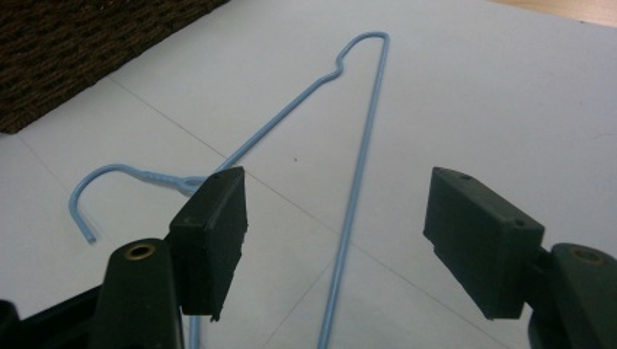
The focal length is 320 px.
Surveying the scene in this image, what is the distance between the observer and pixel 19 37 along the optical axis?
0.250 metres

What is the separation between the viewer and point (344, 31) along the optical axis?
1.030 ft

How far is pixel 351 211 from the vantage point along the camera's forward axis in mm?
196

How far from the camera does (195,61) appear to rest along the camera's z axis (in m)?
0.309

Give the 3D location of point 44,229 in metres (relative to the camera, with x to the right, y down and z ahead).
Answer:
(-0.179, 0.038, 0.214)

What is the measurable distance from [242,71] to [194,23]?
0.116 meters

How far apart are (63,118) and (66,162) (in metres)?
0.058

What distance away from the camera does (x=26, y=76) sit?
0.263 meters

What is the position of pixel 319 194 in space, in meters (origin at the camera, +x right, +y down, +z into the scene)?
(0.008, 0.013, 0.207)

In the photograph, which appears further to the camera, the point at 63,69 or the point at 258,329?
the point at 63,69

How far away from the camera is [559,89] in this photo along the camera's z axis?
0.238m

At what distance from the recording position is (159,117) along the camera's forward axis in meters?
0.268

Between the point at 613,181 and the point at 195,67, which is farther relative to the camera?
the point at 195,67

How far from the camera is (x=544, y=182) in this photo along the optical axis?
0.636 ft

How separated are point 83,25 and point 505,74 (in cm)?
36.2

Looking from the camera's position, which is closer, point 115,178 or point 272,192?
point 272,192

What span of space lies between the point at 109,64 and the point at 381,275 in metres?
0.315

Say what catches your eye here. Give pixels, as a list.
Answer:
- blue hanger (357, 181)
